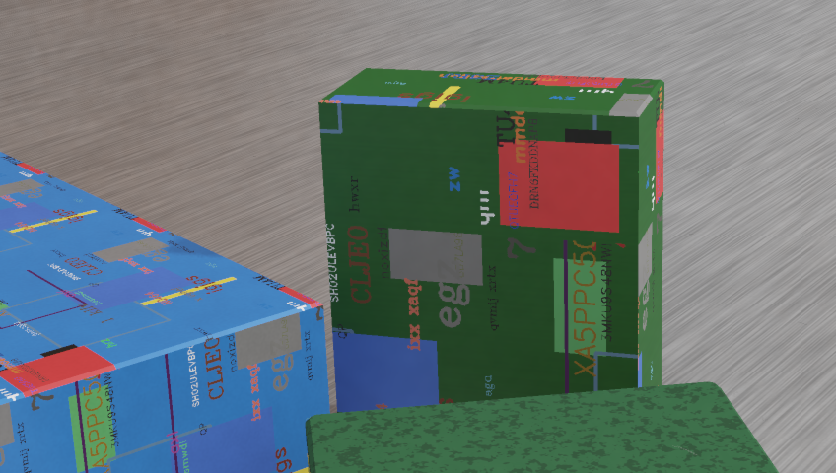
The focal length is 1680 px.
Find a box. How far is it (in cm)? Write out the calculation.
Location: (492, 235)
Opposite edges: (327, 241), (663, 221)
Span in pixels = √((663 - 327)² + (241 - 221)²) = 337 px
True span ≈ 7.9 cm
Depth = focal length × true span / span in pixels = 1680 × 7.9 / 337 = 39.4 cm
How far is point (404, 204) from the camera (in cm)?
38.5
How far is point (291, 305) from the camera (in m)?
0.369
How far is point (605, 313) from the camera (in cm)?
37.9
